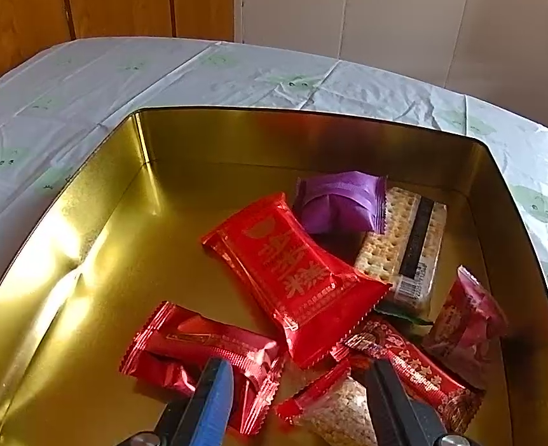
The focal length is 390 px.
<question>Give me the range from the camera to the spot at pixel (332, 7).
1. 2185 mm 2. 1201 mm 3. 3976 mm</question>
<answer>2</answer>
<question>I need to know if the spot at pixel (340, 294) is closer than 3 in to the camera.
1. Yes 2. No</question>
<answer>2</answer>
